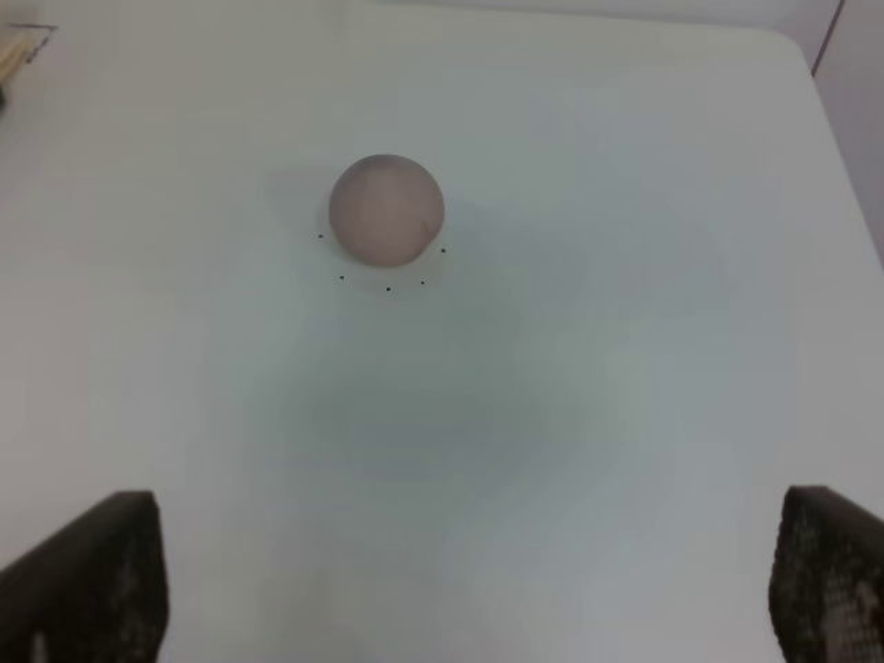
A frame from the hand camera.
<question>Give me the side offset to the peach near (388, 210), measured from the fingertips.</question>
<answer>2.3 cm to the left, more or less.</answer>
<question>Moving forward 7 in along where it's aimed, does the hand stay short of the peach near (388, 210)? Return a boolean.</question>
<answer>True</answer>
